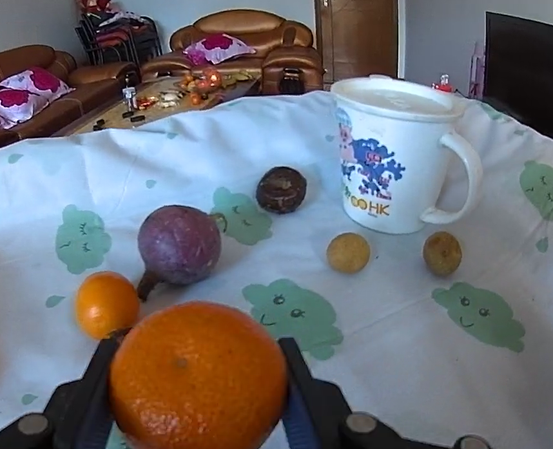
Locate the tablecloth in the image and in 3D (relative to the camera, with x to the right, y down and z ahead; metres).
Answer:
(402, 388), at (0.064, 0.077, 0.174)

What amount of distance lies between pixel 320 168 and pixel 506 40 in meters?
1.655

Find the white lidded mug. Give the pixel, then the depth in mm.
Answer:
(392, 155), 252 mm

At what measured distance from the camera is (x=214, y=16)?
3472 millimetres

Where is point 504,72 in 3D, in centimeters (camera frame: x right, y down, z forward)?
(106.3, -68.2, 148.0)

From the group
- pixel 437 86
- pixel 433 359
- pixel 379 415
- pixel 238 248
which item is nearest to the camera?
pixel 379 415

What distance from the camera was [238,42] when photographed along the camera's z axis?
323.2 cm

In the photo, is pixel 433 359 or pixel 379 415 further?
pixel 433 359

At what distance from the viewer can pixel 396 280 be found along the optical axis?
0.802ft

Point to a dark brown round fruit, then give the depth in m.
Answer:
(281,191), 0.302 m

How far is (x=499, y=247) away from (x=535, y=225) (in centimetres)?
4.1

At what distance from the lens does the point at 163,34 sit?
3873 mm

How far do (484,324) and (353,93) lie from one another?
7.03 inches

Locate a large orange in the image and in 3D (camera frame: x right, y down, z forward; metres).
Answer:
(197, 385), at (-0.017, 0.037, 0.083)

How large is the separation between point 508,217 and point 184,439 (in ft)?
0.991

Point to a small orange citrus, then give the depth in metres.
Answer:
(107, 305), 0.182 metres

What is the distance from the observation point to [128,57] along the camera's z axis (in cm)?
342.8

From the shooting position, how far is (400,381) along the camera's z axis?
0.584 ft

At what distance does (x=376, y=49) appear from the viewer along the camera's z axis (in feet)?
12.872

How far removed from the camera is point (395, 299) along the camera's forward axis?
22.9 centimetres

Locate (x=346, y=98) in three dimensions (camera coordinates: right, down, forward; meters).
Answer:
(0.049, -0.084, 0.254)

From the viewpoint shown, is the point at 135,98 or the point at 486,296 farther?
the point at 135,98

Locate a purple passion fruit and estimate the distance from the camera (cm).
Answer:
(180,245), 20.9 cm
